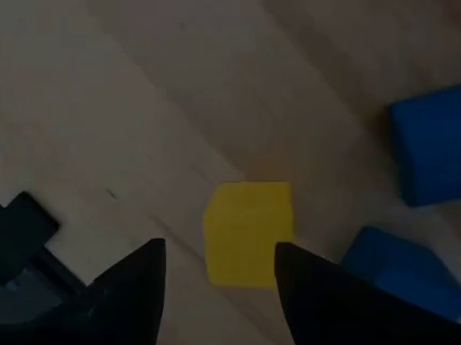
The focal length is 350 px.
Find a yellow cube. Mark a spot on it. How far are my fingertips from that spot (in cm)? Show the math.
Where the fingertips would meet: pixel (225, 253), depth ~ 10.9 cm
Yellow cube: pixel (247, 231), depth ~ 12.2 cm
Ahead = object depth - fingertip depth = 12.2 - 10.9 = 1.3 cm
Right of the fingertips ~ 0.9 cm
Down from the fingertips ~ -0.6 cm
Total distance = sqrt(ahead**2 + right**2 + down**2) = sqrt(1.3**2 + 0.9**2 + (-0.6)**2) = 1.7 cm
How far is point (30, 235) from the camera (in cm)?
17.6
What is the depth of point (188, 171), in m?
0.150
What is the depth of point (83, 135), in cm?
15.5
